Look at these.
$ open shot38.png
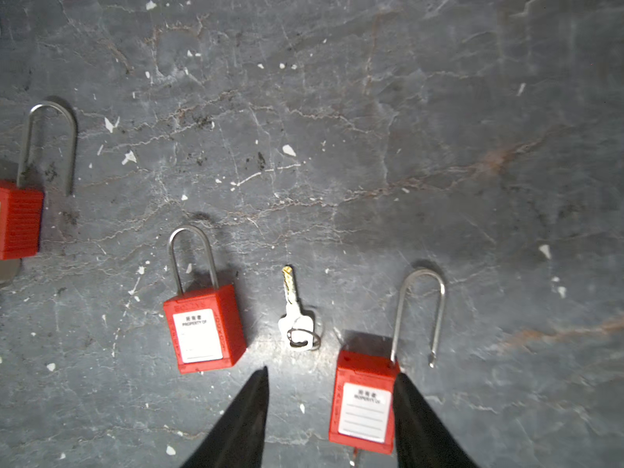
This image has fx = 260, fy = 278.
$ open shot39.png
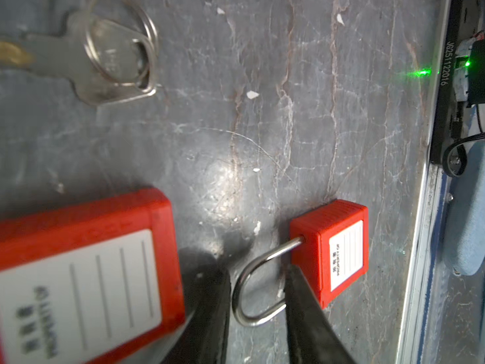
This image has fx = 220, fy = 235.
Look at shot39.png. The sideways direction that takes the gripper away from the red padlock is left.
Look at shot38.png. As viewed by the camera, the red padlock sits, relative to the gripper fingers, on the left.
